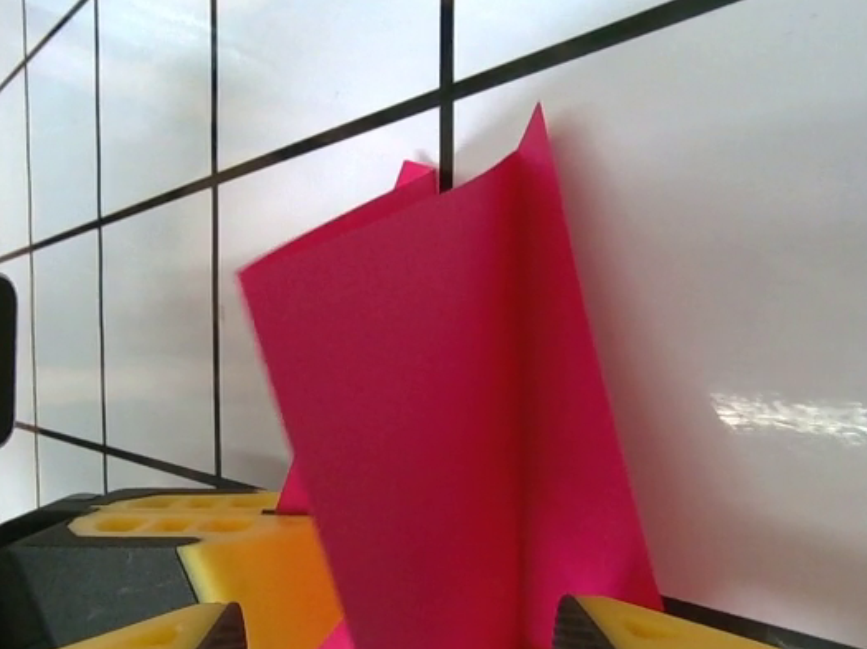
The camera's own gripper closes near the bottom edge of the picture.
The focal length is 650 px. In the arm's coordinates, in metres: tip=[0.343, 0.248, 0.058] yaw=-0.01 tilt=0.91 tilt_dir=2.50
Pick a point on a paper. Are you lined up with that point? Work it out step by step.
Paper: pixel (425, 336)
Spot straight below the gripper: (562, 577)
Gap right in the image: about -0.004 m
Gap up in the image: about 0.043 m
Image right, in the arm's axes = (cos(yaw), sin(yaw)) = (cos(-0.01), sin(-0.01)) = (1.000, -0.010)
Image up, in the arm's axes = (-sin(yaw), cos(yaw)) = (0.010, 1.000)
Move = gap right * image right + gap up * image up = -0.004 * (1.000, -0.010) + 0.043 * (0.010, 1.000) = (-0.004, 0.043) m
Goal = tip + move = (0.343, 0.248) + (-0.004, 0.043) = (0.339, 0.291) m
Length of the move = sqrt((-0.004)^2 + 0.043^2) = 0.043 m
Lined up (within 0.02 m)? 0.043 >= 0.02, so no
